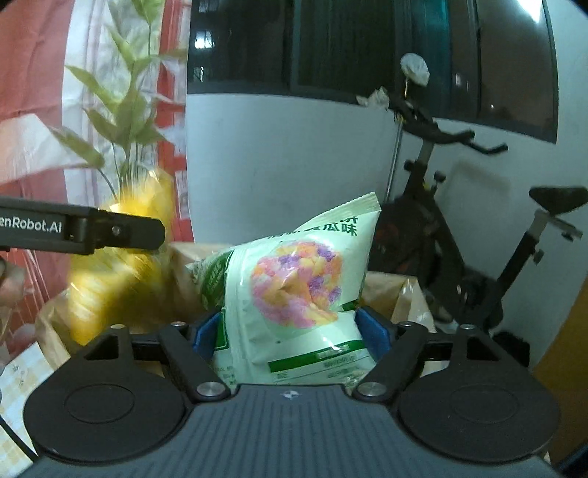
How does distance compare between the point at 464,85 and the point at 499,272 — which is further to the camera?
the point at 464,85

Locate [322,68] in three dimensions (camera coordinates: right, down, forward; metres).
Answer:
(0.167, -0.918, 1.228)

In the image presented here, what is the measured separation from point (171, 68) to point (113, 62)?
0.189m

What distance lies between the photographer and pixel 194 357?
0.229ft

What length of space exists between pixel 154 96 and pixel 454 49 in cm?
157.9

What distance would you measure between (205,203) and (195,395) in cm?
109.4

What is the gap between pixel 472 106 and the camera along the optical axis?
3.562 ft

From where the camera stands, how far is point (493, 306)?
81.6 cm

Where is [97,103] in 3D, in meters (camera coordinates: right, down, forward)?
(-0.422, -0.302, 0.428)

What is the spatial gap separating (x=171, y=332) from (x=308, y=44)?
4.924 ft

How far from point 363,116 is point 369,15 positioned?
29.16 inches

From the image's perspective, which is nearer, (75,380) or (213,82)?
(75,380)

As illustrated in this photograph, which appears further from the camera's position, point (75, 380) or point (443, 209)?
point (443, 209)

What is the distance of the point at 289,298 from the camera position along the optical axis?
0.368 ft

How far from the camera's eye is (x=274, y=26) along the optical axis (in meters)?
1.065

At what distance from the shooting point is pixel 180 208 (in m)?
0.761

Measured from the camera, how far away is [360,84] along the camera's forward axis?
1.340m

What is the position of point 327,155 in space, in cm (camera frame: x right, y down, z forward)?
(17.6, -42.0, 127.2)

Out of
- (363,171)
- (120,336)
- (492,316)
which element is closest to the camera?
(120,336)

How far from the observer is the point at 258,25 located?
103.6 centimetres

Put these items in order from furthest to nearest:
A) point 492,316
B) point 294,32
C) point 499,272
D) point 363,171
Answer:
point 363,171 > point 294,32 > point 499,272 > point 492,316

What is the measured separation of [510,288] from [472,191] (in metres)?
0.492

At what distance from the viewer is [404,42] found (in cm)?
128.3
